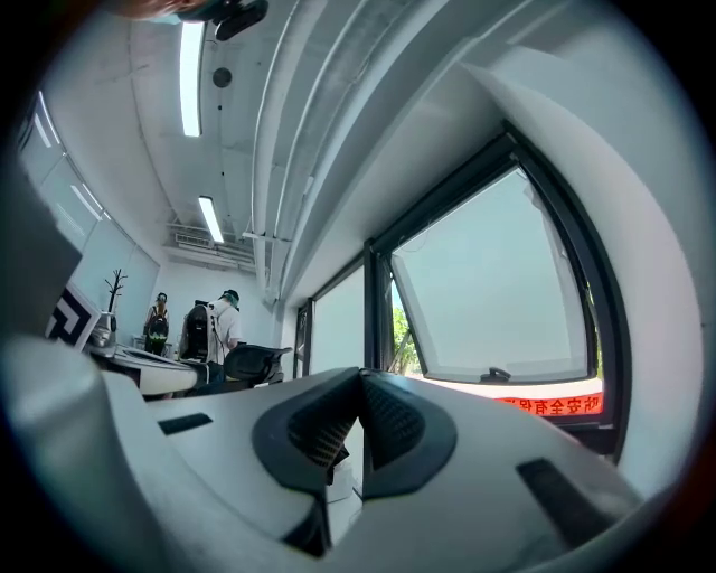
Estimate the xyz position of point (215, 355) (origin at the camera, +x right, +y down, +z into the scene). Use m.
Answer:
(-1.114, 0.565, 1.013)

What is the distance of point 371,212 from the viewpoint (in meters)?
0.84

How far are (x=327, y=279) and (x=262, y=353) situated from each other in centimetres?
117.3

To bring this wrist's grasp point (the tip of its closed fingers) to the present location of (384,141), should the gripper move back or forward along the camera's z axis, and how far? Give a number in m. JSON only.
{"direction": "forward", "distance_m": 0.402}

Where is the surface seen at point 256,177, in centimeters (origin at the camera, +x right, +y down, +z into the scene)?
(-60.3, -61.9, 81.0)

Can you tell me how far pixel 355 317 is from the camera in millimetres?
1309

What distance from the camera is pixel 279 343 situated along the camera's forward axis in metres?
2.94

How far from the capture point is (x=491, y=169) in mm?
427

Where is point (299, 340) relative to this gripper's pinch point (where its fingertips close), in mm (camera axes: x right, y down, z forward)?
(-1097, 1021, 2812)

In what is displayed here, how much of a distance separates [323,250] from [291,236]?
40.7cm

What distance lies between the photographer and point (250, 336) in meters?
3.25

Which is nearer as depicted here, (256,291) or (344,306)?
(344,306)

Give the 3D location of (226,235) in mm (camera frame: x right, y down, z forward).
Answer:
(-2953, -1044, 3123)

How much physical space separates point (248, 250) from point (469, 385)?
4.39 metres

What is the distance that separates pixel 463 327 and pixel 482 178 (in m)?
0.62

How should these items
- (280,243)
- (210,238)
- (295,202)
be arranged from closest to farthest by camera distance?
1. (295,202)
2. (280,243)
3. (210,238)

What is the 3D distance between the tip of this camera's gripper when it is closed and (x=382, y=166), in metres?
0.71

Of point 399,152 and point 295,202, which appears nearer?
point 399,152

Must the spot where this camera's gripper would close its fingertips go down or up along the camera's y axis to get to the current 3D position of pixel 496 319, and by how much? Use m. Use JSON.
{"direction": "down", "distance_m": 0.098}

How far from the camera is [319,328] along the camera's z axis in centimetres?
210.3

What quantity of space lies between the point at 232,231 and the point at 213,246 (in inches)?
26.02

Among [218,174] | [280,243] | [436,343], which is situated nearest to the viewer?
[436,343]

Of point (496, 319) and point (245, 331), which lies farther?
point (245, 331)

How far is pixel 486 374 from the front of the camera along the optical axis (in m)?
0.60

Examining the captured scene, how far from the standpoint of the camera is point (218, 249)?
318.8cm

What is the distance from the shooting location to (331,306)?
70.92 inches

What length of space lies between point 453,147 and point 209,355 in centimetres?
189.0
